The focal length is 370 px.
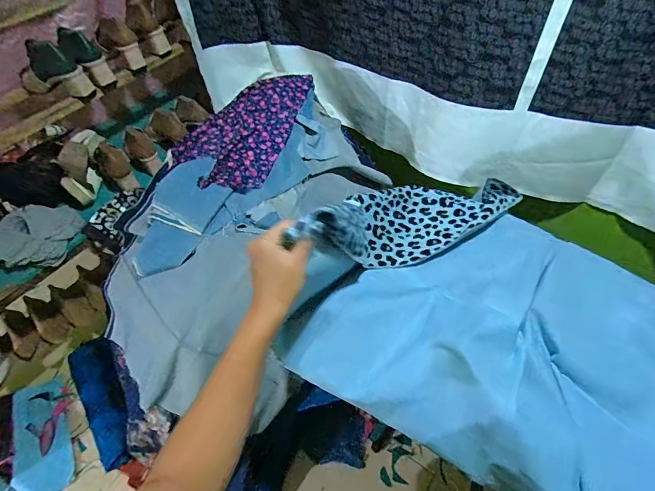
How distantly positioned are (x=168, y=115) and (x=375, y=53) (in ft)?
2.400

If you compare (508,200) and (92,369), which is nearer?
(508,200)

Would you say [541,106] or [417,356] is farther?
[541,106]

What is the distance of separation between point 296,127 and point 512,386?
702 mm

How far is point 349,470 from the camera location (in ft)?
3.830

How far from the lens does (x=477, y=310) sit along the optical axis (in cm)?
63.8

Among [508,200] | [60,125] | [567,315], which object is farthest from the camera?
[60,125]

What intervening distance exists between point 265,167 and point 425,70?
0.473 meters

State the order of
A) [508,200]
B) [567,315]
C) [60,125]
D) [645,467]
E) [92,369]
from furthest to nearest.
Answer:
[92,369]
[60,125]
[508,200]
[567,315]
[645,467]

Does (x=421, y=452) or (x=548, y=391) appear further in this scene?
(x=421, y=452)

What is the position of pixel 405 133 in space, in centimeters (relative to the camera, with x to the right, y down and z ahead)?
(22.7, -32.5, 106.9)

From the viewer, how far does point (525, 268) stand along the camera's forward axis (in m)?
0.700

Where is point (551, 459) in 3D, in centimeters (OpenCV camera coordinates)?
(30.9, 29.5, 51.2)

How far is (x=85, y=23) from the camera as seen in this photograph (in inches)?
43.93

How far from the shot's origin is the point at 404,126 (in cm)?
106.5

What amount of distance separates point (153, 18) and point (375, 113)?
0.698 metres

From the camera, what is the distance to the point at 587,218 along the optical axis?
3.293 feet

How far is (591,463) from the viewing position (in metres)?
0.516

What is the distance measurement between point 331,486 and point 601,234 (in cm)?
108.5

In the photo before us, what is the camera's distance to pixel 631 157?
0.866 metres

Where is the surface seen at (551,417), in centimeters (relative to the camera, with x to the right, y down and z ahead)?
(32.5, 25.0, 53.8)

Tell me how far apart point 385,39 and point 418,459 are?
124.3 cm

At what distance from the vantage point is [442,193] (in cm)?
86.1
